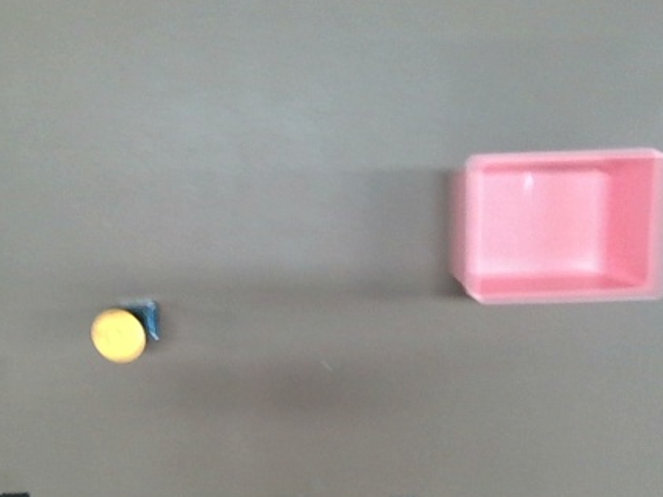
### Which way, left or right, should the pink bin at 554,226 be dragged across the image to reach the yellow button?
left

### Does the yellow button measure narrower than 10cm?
yes

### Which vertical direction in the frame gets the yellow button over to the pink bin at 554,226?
up

